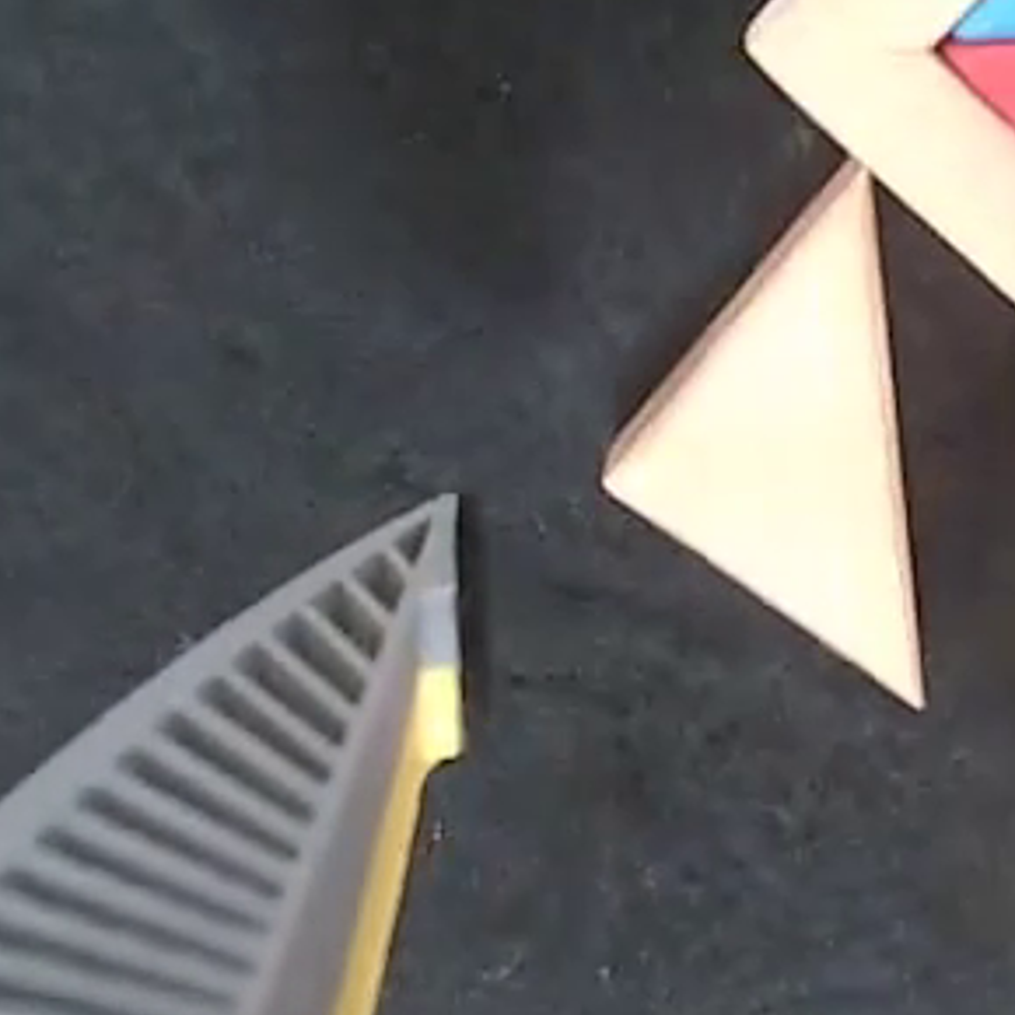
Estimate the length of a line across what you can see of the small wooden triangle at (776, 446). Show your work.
Real span ≈ 2.4 cm
Endpoints: (608, 463), (898, 434)
Span in pixels = √((898 - 608)² + (463 - 434)²) = 291 px
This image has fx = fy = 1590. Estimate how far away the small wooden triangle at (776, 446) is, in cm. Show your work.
Distance from the camera = focal length × real span / span in pixels = 1590 × 2.4 / 291 = 13.1 cm
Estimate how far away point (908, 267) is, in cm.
12.9
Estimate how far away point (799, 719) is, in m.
0.145
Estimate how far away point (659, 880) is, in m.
0.153
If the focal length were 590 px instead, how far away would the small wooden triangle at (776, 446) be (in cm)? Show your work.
Distance from the camera = focal length × real span / span in pixels = 590 × 2.4 / 291 = 4.9 cm
